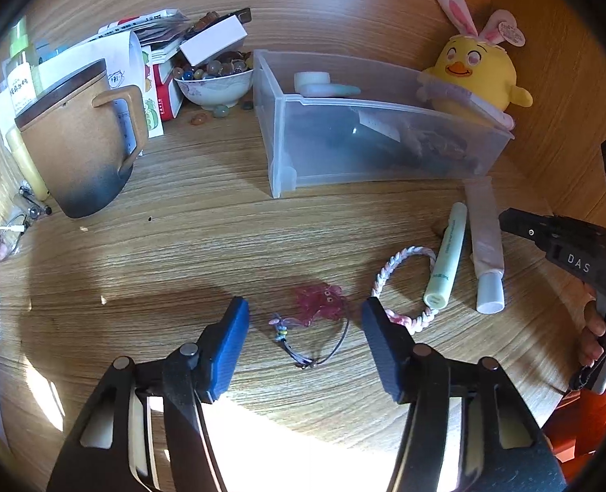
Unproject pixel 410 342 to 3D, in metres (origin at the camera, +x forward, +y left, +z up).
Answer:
(0.077, -0.038, -0.035)

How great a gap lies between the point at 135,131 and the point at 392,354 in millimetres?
194

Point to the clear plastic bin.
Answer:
[378,143]

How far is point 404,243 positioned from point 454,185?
11.8cm

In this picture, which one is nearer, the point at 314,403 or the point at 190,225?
the point at 314,403

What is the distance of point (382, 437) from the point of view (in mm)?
92

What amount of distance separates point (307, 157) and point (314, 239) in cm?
5.6

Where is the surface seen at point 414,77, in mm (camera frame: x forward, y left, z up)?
(252, -153, 232)

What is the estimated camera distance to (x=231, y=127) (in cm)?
23.3

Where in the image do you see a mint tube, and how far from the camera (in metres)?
(332,90), 0.198 metres

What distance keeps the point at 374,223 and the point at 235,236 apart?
98 millimetres

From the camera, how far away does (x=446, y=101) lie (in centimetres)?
25.4

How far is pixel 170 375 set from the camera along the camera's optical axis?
57 mm

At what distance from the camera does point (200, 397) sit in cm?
5.5

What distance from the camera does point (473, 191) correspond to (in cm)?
18.6

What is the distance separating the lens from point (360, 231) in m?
0.17

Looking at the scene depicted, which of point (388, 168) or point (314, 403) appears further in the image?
point (388, 168)

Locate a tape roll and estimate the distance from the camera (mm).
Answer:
[312, 79], 207 mm

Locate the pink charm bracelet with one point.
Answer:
(318,302)

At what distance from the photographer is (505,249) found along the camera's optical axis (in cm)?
17.2

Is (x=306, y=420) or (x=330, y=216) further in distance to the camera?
(x=330, y=216)
